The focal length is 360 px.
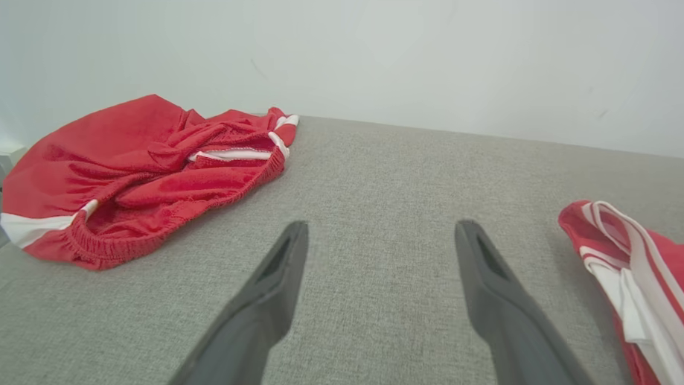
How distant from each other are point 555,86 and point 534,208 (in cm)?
36.9

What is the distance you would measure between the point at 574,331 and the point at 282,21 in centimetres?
57.8

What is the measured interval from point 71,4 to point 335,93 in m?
0.470

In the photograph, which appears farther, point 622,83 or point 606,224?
point 622,83

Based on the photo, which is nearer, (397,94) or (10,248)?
(10,248)

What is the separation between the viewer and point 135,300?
0.223 metres

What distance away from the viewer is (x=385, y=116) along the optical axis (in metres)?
0.625

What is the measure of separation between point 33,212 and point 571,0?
657 mm

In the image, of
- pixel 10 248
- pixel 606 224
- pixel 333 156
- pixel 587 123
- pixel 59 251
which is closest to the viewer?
pixel 606 224

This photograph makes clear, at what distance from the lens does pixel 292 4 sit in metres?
0.579

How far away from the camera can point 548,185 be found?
31.3 cm

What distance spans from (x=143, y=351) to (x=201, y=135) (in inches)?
7.78

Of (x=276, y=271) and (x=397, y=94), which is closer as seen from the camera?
(x=276, y=271)

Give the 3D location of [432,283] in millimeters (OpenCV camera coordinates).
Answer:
(57, 57, 220)

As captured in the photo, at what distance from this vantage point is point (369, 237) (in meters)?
0.257

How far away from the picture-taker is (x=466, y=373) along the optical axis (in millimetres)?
174

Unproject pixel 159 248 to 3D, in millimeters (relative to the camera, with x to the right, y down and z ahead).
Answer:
(-126, 39, 259)

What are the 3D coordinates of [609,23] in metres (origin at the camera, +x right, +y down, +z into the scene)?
(0.385, -0.247, 0.495)

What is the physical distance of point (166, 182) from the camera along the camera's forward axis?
11.63 inches

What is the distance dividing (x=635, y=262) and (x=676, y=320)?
38mm

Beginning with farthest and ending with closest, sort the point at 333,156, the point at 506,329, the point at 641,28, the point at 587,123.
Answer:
the point at 587,123 > the point at 641,28 > the point at 333,156 > the point at 506,329

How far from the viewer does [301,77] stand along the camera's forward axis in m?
0.625

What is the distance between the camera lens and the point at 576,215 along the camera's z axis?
21.9 centimetres
